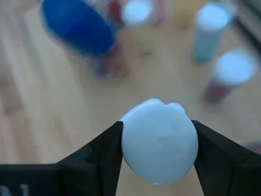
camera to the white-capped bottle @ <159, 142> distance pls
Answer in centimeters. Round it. 8cm
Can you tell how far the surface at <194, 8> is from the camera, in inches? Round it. 8in
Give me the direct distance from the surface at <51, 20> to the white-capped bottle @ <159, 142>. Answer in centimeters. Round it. 12cm
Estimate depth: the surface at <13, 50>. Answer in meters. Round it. 0.33m
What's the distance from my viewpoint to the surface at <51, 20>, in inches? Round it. 5in
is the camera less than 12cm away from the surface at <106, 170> yes
